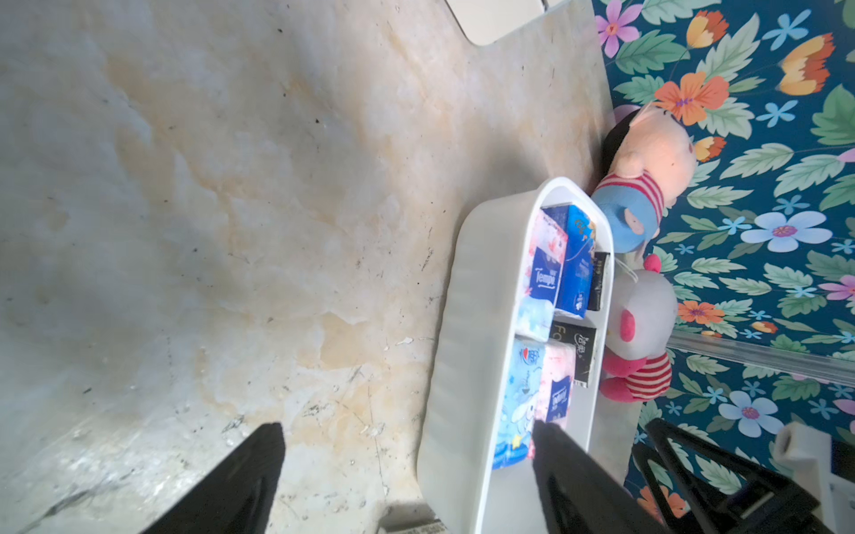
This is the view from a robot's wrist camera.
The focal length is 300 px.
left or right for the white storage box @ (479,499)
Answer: Right.
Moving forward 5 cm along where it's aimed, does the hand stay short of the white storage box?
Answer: No.
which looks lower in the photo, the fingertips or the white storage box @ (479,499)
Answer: The white storage box @ (479,499).
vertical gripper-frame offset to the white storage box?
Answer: 8.6 cm down.
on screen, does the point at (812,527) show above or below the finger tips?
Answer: Below.
